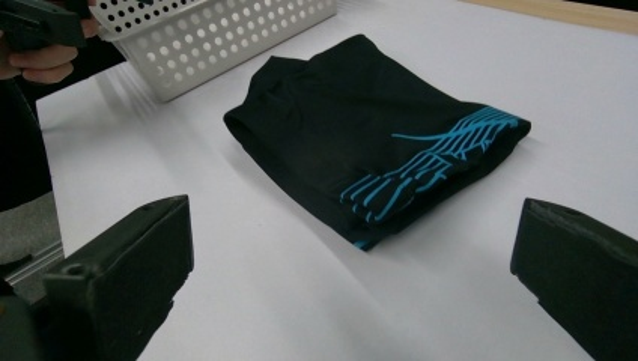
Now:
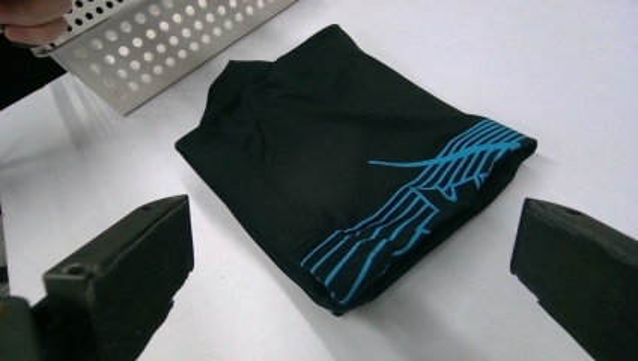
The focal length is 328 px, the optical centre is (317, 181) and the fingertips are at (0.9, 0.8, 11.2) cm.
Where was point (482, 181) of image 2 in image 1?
[487, 146]
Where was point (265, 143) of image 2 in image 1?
[303, 118]
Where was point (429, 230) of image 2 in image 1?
[446, 176]
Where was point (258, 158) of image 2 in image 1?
[297, 128]
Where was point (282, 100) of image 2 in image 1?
[316, 87]
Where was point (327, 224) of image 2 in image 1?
[359, 173]
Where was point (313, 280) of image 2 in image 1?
[349, 210]
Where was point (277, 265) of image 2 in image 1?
[311, 213]
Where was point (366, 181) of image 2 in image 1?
[390, 147]
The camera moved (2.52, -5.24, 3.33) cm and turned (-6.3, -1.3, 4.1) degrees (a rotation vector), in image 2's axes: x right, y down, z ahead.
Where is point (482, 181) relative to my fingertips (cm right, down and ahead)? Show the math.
Match in image 1: (487, 146)
Lens distortion: small
With the camera's turn undone = (487, 146) rotated by (6.3, 1.3, -4.1) degrees = (496, 95)
Disparity in y = 95 - 181 = -86 px
Pixels from centre = 95 - 181 = -86 px
Depth = (focal length * move down - pixels from centre * move ahead) / disparity = (328 * (-5.24) - (-86) * 3.33) / (-86) = (-1718.72 - (-286.38)) / (-86) = -1432.34 / (-86) = 16.7 cm
Right of the camera = (x - centre x) * depth / focal length = (482 - 317) * 16.7 / 328 = 8.4 cm
Down from the camera = (y - centre y) * depth / focal length = (181 - 181) * 16.7 / 328 = 0.0 cm
Offset = (right, down, depth) - fingertips = (8.4, 0.0, 16.7) - (0.9, 0.8, 11.2) = (7.5, -0.8, 5.5) cm
Would closing now pinch that exact spot? no
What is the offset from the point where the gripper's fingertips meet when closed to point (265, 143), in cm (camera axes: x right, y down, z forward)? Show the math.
Match in image 1: (303, 118)
Lens distortion: small
With the camera's turn undone = (303, 118) rotated by (6.3, 1.3, -4.1) degrees = (304, 81)
Disparity in y = 81 - 143 = -62 px
Pixels from centre = 81 - 181 = -100 px
Depth = (focal length * move down - pixels from centre * move ahead) / disparity = (328 * (-5.24) - (-100) * 3.33) / (-62) = (-1718.72 - (-333)) / (-62) = -1385.72 / (-62) = 22.4 cm
Right of the camera = (x - centre x) * depth / focal length = (265 - 317) * 22.4 / 328 = -3.6 cm
Down from the camera = (y - centre y) * depth / focal length = (143 - 181) * 22.4 / 328 = -2.6 cm
Offset = (right, down, depth) - fingertips = (-3.6, -2.6, 22.4) - (0.9, 0.8, 11.2) = (-4.5, -3.4, 11.2) cm
Would closing now pinch that exact spot? no
